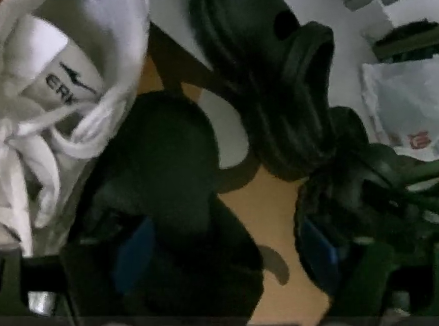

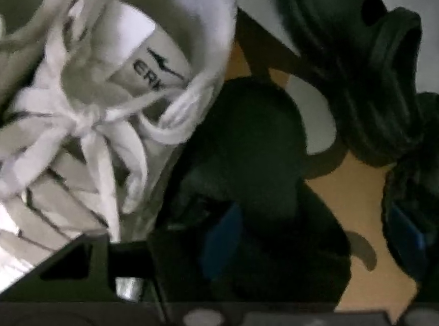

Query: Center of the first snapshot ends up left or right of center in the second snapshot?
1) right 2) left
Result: 1)
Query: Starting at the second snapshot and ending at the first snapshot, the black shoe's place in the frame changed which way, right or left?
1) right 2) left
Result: 2)
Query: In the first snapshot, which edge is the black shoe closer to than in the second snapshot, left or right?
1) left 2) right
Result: 1)
